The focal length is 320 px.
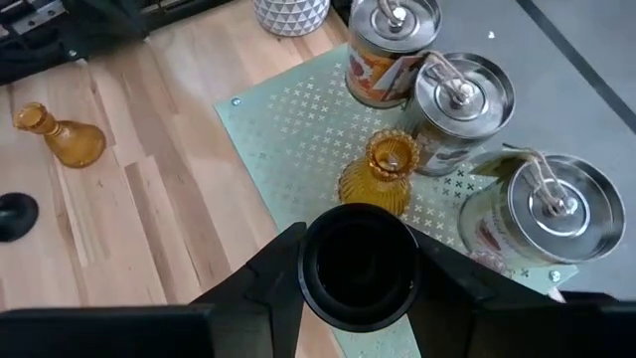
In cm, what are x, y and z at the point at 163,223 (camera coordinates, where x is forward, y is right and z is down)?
(44.4, -22.4, 6.0)

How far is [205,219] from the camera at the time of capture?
445 mm

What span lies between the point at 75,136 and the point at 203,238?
0.232 m

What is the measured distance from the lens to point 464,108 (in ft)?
0.801

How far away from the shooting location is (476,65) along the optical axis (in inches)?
9.92

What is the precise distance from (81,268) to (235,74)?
1.158 feet

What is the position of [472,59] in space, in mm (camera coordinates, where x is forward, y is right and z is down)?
(253, 116, -95)

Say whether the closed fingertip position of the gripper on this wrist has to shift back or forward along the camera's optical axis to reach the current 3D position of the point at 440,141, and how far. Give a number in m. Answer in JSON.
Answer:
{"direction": "forward", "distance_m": 0.139}

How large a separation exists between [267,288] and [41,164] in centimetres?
58.2

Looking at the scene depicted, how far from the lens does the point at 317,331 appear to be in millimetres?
399

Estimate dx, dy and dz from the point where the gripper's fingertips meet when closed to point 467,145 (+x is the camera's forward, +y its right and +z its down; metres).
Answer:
(0.137, 0.098, -0.045)

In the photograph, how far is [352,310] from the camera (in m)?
0.086

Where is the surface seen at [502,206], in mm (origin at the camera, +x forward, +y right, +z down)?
(226, 124, 19)

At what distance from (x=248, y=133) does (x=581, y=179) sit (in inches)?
11.21

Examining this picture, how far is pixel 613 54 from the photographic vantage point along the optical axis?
81.1cm

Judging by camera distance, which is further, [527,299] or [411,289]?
[411,289]

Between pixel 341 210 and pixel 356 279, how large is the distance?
0.021 m

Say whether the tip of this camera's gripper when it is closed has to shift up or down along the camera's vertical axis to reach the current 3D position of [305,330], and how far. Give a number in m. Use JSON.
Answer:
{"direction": "down", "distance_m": 0.169}

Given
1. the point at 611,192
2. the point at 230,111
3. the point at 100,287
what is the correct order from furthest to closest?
the point at 100,287 > the point at 230,111 > the point at 611,192

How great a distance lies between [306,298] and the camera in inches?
3.38

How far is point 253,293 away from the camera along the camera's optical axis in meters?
0.061

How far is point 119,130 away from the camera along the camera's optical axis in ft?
1.610

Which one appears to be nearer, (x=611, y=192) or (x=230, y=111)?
(x=611, y=192)

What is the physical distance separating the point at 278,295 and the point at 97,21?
428 mm

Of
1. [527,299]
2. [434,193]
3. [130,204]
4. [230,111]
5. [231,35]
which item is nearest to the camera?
[527,299]

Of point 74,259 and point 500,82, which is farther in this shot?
point 74,259

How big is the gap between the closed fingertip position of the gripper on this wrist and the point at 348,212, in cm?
2.1
